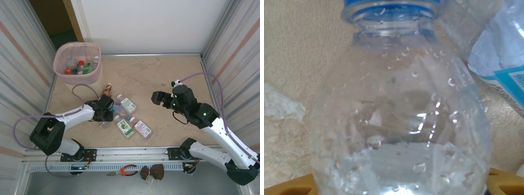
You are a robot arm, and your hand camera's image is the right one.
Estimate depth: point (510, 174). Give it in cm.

7.5 cm.

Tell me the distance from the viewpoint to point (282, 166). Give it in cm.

10.6 cm.

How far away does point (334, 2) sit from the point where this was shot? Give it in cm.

9.1 cm.

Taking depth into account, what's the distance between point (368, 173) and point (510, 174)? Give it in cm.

5.9 cm.

